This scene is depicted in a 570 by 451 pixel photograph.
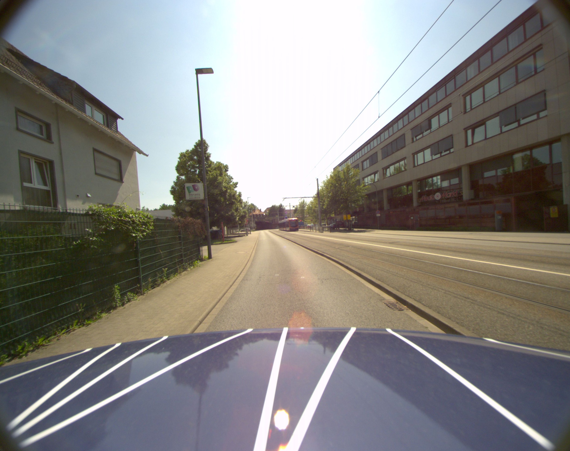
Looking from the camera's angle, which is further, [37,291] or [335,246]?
[335,246]

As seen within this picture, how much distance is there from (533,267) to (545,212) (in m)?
15.4

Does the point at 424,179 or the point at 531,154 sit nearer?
the point at 531,154

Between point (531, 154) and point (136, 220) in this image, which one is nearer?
point (136, 220)

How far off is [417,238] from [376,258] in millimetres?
10790

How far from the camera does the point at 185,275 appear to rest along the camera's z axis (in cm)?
706

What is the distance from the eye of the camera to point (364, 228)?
40.5 meters

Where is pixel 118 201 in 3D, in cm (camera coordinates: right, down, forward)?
(-1058, -165, 1260)

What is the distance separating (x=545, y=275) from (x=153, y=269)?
31.7 ft

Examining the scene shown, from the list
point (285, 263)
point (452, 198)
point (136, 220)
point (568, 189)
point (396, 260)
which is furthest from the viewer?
point (452, 198)

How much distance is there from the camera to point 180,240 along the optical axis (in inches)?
275

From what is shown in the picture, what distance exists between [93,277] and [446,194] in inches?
1241

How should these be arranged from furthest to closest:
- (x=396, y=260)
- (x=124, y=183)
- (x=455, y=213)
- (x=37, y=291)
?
(x=455, y=213) → (x=124, y=183) → (x=396, y=260) → (x=37, y=291)

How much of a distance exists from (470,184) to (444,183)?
406 cm

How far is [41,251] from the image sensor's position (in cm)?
278

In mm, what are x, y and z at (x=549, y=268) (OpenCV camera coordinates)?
(7056, 1079, 5359)

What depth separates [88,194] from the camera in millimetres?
10464

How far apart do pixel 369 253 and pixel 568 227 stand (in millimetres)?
17730

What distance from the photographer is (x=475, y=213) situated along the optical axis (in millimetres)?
20118

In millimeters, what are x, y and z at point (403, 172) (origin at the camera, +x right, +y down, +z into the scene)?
(18231, -8465, 31058)

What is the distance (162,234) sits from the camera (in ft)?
19.3

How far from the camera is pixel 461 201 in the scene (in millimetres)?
23535

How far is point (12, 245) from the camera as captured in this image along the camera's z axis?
2.50m
